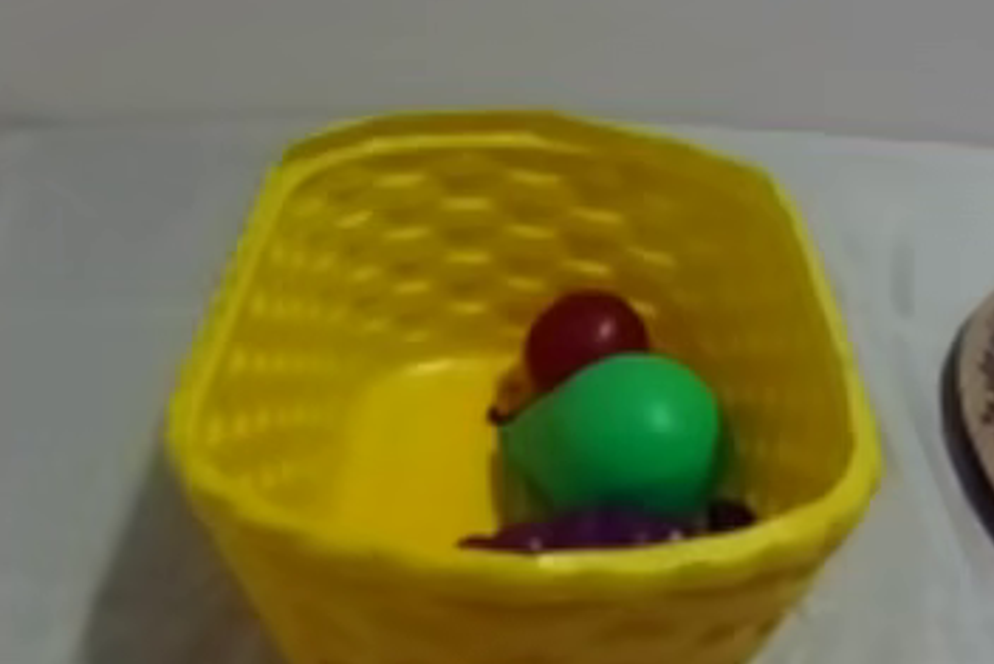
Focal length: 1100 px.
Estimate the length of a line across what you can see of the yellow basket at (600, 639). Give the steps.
Actual span ≈ 18.2 cm
Edges: (181, 368), (873, 496)
Span in pixels = √((873 − 181)² + (496 − 368)²) = 704 px
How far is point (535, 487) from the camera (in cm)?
36.3
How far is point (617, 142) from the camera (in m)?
0.393
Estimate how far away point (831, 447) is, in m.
0.278
